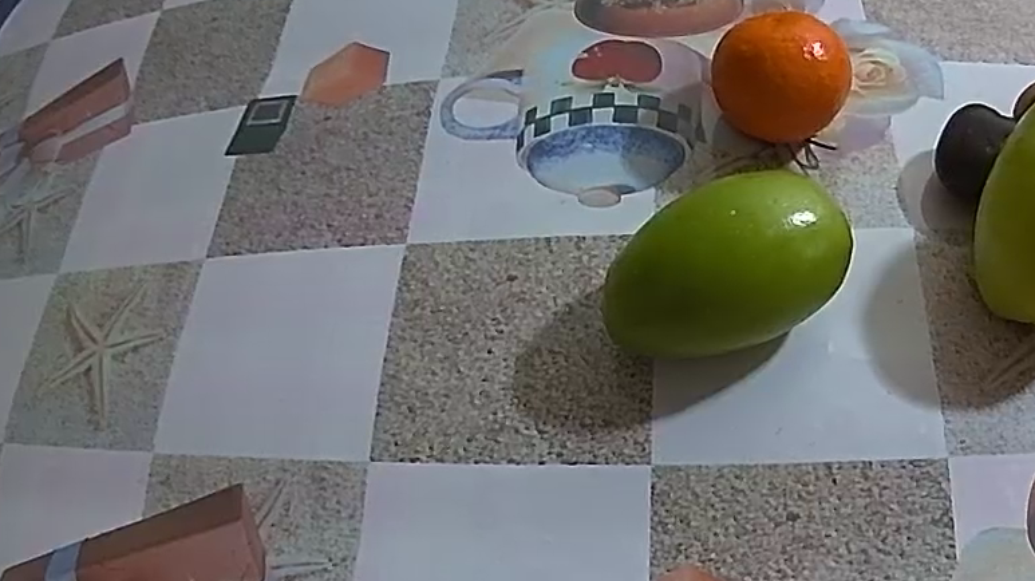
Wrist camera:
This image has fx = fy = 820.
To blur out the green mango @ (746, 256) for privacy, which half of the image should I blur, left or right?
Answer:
Right
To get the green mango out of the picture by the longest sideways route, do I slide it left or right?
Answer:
Left
